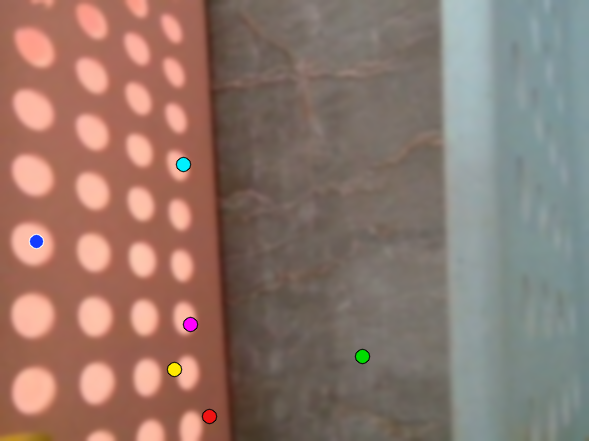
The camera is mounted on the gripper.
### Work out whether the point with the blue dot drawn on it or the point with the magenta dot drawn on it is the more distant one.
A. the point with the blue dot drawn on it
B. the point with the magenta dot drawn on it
B.

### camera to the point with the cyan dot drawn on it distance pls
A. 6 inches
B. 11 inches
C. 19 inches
A.

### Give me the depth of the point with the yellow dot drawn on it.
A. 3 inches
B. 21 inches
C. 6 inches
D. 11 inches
C.

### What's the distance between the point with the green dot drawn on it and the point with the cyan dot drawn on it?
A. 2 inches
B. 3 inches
B.

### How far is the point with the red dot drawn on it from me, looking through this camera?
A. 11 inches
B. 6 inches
B.

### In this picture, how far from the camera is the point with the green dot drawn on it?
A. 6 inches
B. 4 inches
A.

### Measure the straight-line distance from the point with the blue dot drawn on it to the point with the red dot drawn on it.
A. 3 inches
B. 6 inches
A.

